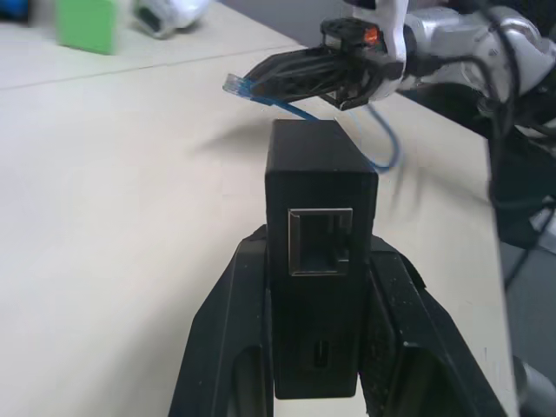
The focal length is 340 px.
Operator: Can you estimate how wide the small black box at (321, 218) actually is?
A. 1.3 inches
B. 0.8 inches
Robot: B
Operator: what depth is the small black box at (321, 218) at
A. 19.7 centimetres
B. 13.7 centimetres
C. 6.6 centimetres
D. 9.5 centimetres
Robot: C
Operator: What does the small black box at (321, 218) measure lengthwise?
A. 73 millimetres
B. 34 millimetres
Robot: A
